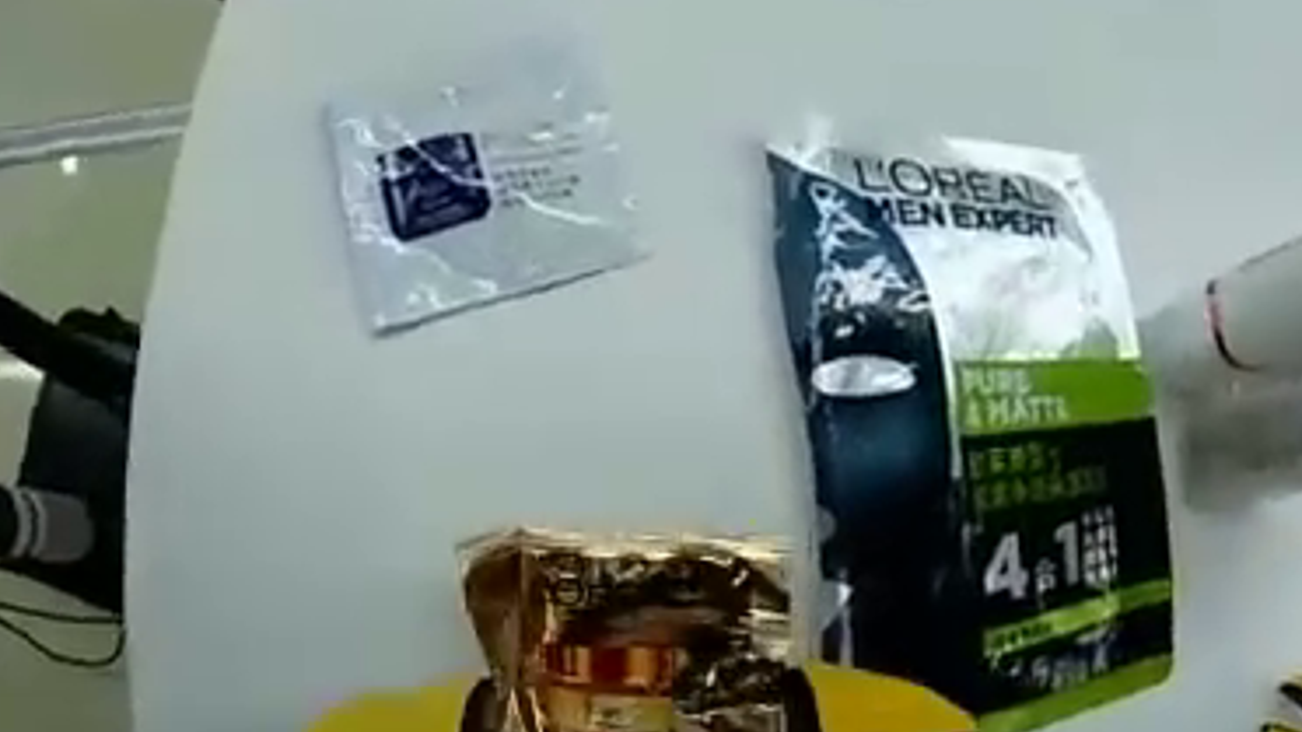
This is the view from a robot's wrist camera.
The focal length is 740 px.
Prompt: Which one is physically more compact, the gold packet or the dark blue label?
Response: the dark blue label

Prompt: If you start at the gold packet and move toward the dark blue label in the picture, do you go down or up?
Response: up

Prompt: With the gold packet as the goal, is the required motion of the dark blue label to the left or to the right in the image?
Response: right

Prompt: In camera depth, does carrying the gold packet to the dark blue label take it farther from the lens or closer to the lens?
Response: farther

